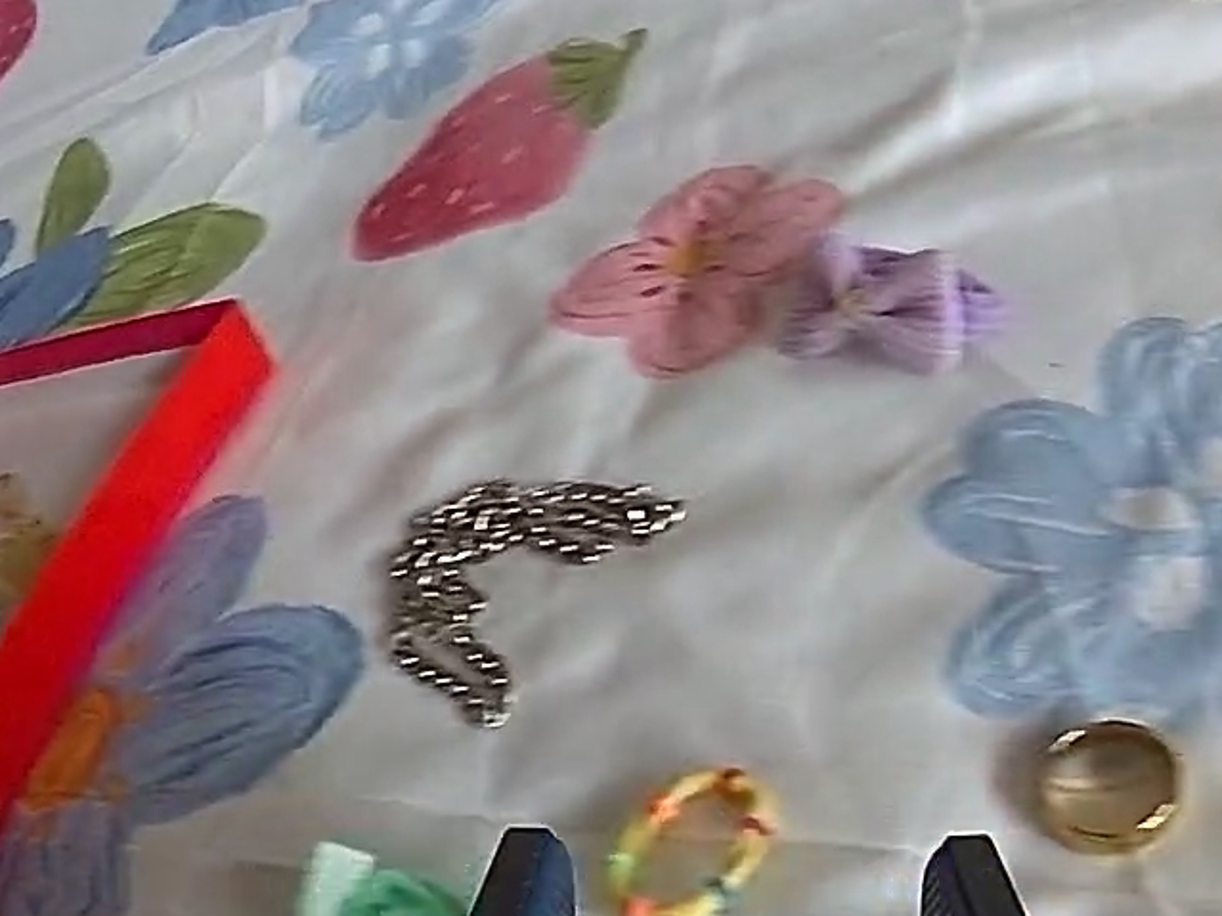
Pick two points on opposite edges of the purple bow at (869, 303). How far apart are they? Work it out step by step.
Real size ~ 4.8 cm
Endpoints: (794, 292), (1002, 325)
Size in pixels = sqrt((1002 - 794)**2 + (325 - 292)**2) = 211 px
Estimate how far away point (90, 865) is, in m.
0.230
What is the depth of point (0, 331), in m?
0.450
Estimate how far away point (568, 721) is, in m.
0.219
